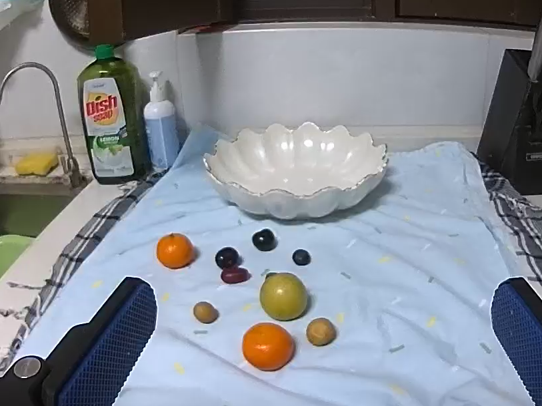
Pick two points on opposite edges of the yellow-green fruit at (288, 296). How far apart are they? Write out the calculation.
Real size ≈ 4.8 cm
Opposite edges: (259, 296), (307, 296)
Apparent size = 307 - 259 = 48 px
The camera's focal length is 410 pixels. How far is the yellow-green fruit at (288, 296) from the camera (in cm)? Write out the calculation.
Depth = focal length · real size / apparent size = 410 · 4.8 / 48 = 41.0 cm
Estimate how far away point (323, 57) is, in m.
0.740
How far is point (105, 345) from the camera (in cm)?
7.8
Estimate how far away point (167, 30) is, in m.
0.526
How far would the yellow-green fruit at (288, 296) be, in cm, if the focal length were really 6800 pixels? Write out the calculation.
Depth = focal length · real size / apparent size = 6800 · 4.8 / 48 = 680.0 cm
